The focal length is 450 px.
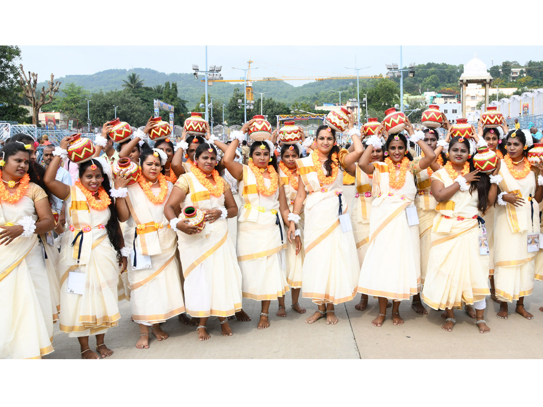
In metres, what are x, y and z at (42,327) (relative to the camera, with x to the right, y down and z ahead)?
(-1.89, 1.02, 3.74)

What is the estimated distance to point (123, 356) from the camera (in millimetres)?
4190

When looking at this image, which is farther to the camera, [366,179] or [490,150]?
[366,179]

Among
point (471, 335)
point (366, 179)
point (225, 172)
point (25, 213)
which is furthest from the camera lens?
point (225, 172)

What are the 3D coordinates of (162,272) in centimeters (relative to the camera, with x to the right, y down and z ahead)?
(-109, 69, 454)

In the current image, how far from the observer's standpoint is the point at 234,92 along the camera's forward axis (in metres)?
78.4

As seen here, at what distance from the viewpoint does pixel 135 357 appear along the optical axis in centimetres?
415

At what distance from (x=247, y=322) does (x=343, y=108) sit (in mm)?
2555

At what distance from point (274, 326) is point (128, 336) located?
59.9 inches

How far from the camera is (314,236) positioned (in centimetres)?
491

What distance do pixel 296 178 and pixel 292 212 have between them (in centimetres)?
45

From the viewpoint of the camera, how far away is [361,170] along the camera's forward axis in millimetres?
5378

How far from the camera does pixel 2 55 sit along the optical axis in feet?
72.0

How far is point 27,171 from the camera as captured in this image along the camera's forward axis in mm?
3921

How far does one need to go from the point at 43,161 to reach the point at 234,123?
68.6 metres

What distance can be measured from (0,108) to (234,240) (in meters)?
29.8

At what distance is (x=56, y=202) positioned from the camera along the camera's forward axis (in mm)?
4750

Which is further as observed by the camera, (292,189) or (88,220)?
(292,189)

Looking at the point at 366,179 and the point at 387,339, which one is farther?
the point at 366,179

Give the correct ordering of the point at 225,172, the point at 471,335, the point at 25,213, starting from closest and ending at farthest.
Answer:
the point at 25,213, the point at 471,335, the point at 225,172

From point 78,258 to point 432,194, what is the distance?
3.59m

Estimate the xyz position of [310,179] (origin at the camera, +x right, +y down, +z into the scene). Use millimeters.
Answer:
(429, -259, 4952)

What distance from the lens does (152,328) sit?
4.70 metres
